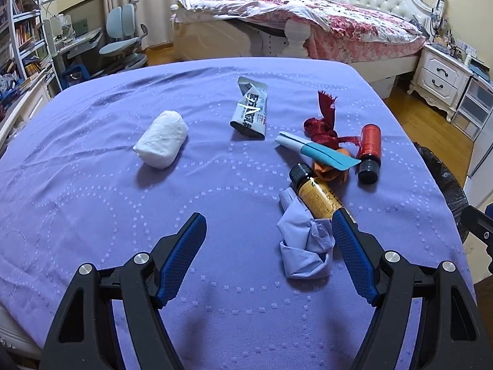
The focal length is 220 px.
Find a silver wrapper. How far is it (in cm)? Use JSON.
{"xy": [250, 112], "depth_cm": 23.5}
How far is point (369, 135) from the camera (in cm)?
20.4
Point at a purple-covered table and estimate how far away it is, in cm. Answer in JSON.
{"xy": [90, 198], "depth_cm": 15.9}
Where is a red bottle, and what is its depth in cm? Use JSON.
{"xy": [369, 149], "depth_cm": 18.9}
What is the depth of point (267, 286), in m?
0.125
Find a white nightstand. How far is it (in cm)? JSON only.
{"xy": [441, 82], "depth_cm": 134.3}
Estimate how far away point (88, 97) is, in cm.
30.9
